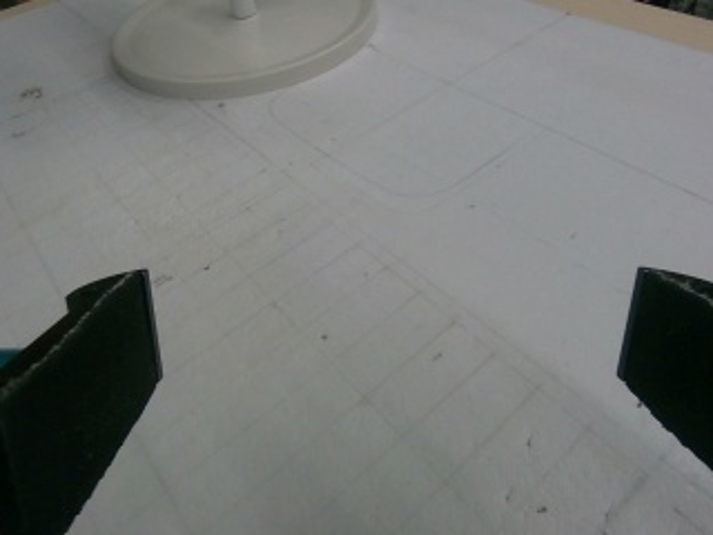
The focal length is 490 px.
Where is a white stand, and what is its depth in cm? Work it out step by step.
Pixel: (197, 50)
Endpoints: (114, 49), (357, 49)
Apparent span = 357 − 114 = 243 px
Real span ≈ 18.5 cm
Distance = focal length × real span ÷ apparent span = 490 × 18.5 ÷ 243 = 37.3 cm
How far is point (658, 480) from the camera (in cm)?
14.8
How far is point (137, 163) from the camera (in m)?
0.283
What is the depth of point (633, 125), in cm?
26.0
